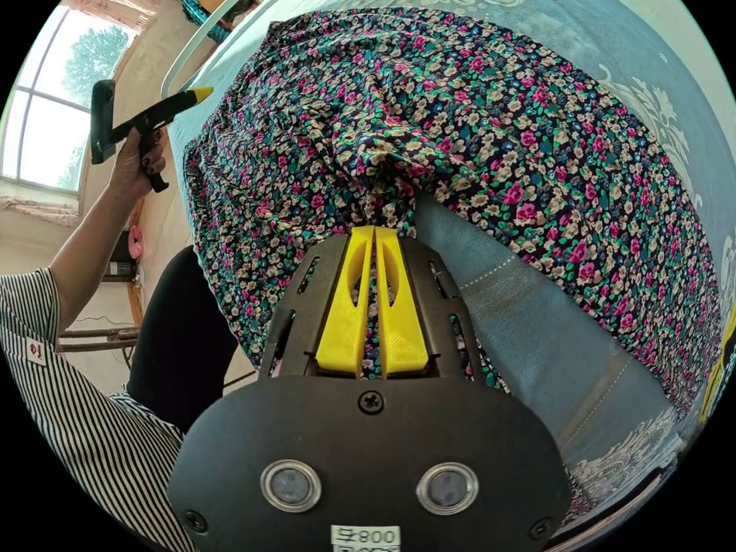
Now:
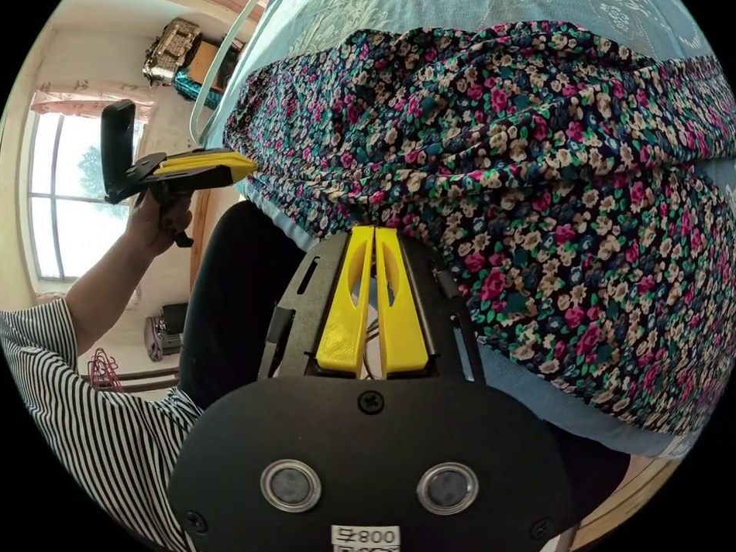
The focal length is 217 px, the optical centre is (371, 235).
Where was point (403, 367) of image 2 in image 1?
on the gripper
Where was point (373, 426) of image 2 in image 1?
on the gripper
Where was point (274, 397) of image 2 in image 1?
on the gripper
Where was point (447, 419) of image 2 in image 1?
on the gripper
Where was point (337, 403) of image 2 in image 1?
on the gripper
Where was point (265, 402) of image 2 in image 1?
on the gripper
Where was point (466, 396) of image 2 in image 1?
on the gripper
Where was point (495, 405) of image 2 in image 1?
on the gripper
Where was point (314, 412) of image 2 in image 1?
on the gripper
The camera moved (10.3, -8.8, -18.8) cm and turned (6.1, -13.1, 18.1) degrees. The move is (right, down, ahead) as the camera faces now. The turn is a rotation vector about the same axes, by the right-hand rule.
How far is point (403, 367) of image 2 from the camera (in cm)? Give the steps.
Same point in image 1: it moves with the camera, so can't triangulate
Estimated depth ≈ 5.8 cm
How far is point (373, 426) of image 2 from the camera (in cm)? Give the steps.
Same point in image 1: it moves with the camera, so can't triangulate
Estimated depth ≈ 3.9 cm
